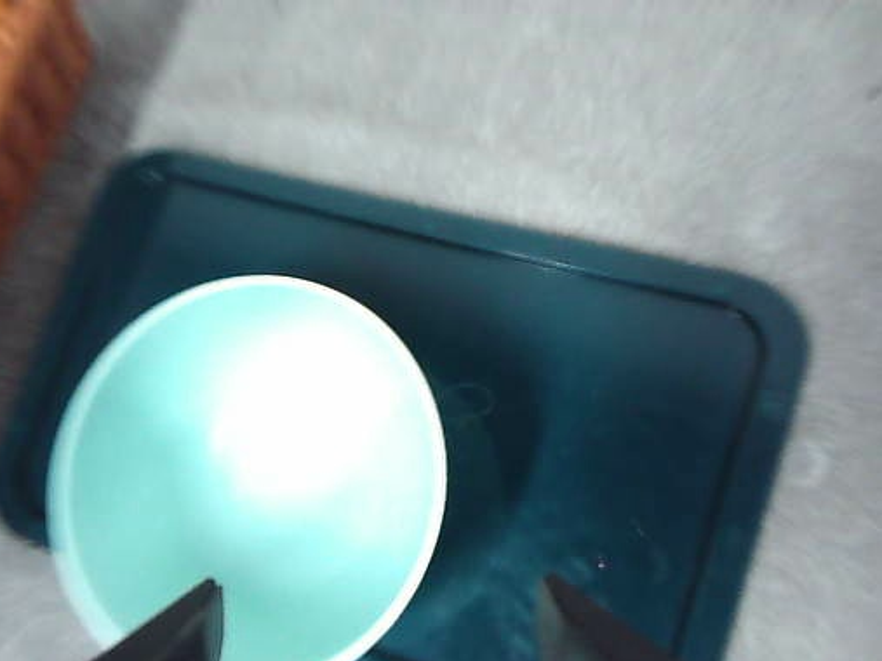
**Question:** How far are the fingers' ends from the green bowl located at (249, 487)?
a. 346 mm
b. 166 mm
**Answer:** b

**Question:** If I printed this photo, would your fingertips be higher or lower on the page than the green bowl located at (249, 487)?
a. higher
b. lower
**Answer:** b

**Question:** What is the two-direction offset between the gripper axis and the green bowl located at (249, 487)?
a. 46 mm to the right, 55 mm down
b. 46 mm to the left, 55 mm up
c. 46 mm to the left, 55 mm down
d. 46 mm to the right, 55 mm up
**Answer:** c

